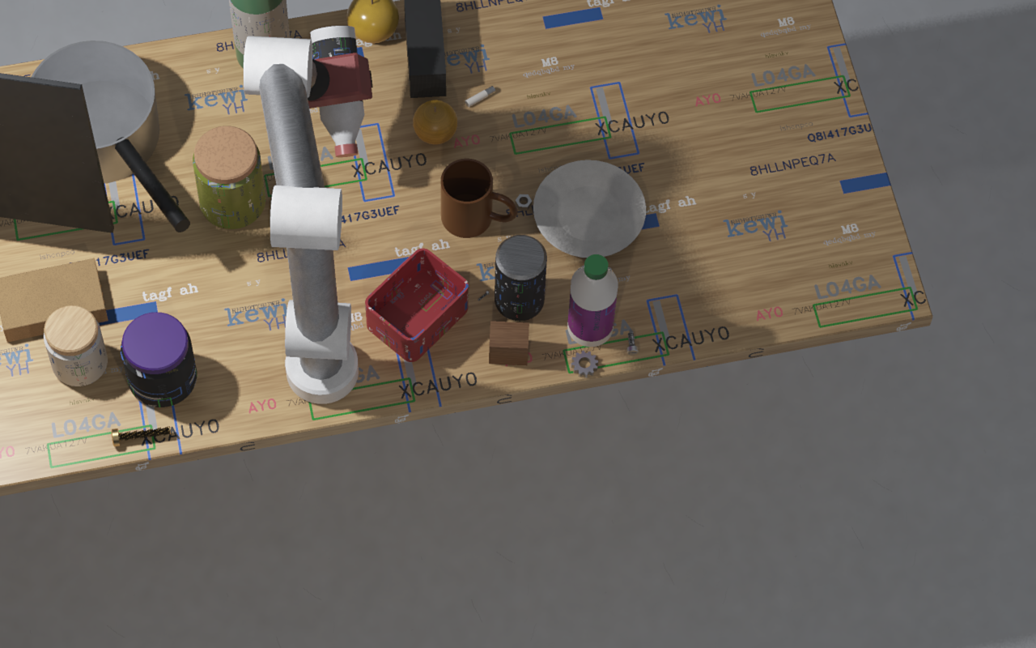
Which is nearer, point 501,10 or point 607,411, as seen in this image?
point 501,10

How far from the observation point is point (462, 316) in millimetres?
3577

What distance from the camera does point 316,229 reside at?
312.9 cm

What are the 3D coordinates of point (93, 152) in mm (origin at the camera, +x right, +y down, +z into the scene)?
(-523, -211, 3359)

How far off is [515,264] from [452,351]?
15.9 centimetres

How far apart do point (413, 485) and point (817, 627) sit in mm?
651

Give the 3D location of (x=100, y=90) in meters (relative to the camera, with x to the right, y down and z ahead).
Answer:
(-0.570, -0.319, 3.723)

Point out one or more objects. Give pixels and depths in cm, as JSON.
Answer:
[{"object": "jar", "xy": [75, 346], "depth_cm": 343.5}, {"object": "gear", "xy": [587, 358], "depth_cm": 354.6}]

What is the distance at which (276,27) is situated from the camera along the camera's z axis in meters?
3.655

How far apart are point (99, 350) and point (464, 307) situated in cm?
47.4

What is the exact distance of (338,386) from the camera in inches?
137.38

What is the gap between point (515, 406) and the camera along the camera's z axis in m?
4.241

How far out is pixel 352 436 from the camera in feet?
13.815

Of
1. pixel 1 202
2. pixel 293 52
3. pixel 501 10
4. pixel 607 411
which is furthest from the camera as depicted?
pixel 607 411

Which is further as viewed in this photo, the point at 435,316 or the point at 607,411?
the point at 607,411

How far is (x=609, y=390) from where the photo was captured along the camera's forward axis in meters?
4.256

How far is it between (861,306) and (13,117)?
1128 mm

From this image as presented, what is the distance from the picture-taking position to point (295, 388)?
3.500 metres
